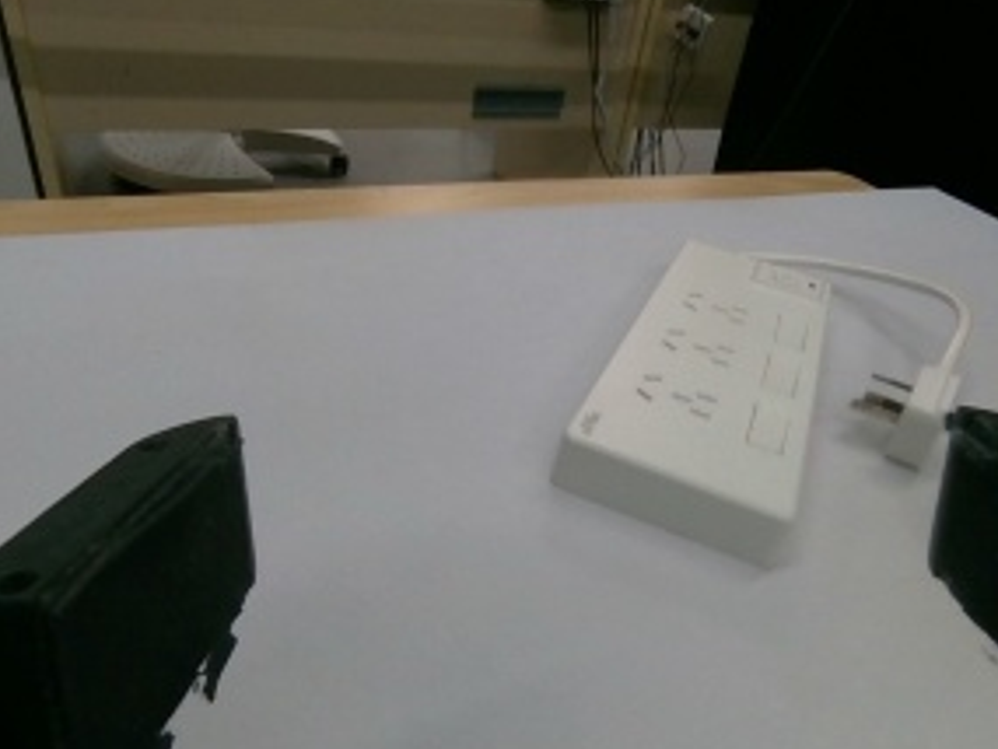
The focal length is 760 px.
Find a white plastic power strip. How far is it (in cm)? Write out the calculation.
Location: (688, 428)
Edge pixels: (613, 355), (806, 428)
Apparent size = √((806 − 613)² + (428 − 355)²) = 206 px
Physical size ≈ 8.3 cm
Depth = focal length × physical size ÷ apparent size = 760 × 8.3 ÷ 206 = 30.6 cm
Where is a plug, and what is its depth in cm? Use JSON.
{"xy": [912, 407], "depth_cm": 31.4}
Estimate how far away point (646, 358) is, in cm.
32.6
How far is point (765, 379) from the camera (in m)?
0.326
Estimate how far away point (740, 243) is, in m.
0.508
